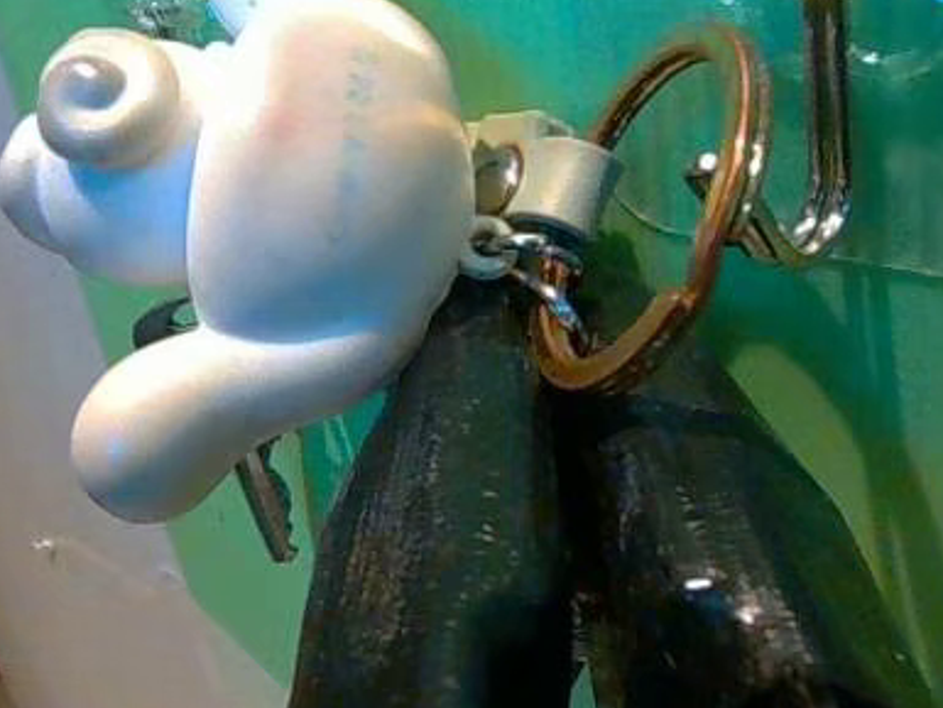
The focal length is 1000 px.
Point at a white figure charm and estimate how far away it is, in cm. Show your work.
Pixel: (282, 170)
Edge pixels: (67, 45), (372, 390)
Apparent span = sqrt((372 - 67)^2 + (390 - 45)^2) = 460 px
Actual span ≈ 3.7 cm
Distance = focal length * actual span / apparent span = 1000 * 3.7 / 460 = 8.0 cm
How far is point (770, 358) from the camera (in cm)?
9.7
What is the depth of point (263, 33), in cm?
8.1
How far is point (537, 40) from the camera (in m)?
0.10
